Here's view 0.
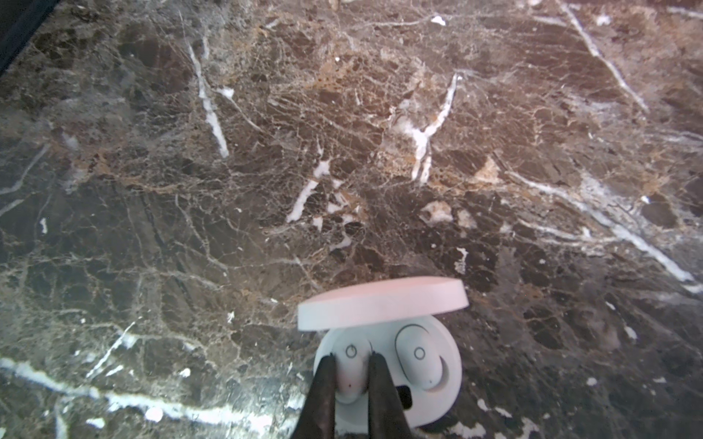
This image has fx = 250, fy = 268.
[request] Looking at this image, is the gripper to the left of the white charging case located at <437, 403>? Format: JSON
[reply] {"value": true}
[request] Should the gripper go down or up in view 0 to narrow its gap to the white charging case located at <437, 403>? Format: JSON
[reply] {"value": "down"}
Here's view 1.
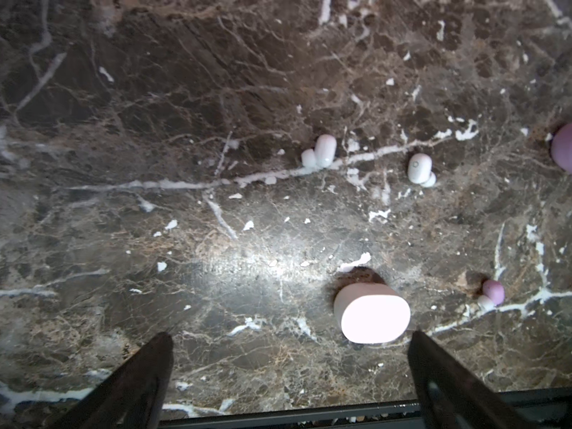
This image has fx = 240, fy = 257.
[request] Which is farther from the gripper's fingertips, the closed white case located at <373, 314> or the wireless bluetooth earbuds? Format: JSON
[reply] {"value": "wireless bluetooth earbuds"}
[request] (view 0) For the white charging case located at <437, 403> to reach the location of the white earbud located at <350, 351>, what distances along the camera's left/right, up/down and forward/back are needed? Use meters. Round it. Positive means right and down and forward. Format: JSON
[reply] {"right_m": -0.03, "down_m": -0.02, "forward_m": 0.00}
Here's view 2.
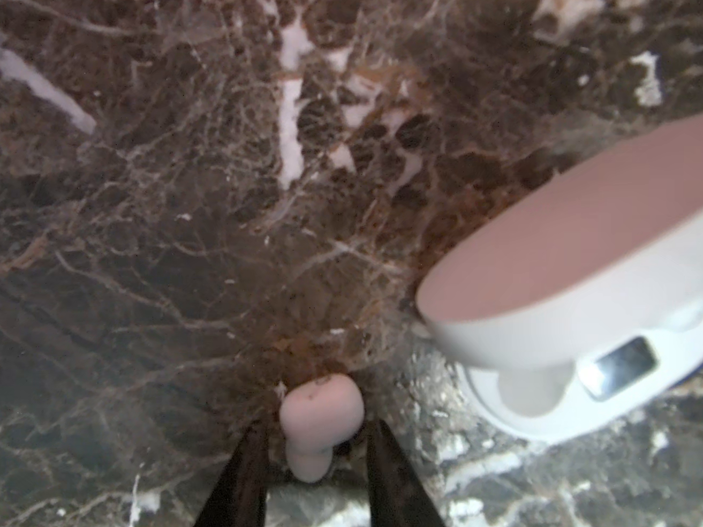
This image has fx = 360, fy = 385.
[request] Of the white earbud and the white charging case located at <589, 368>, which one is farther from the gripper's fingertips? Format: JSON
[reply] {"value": "white charging case"}
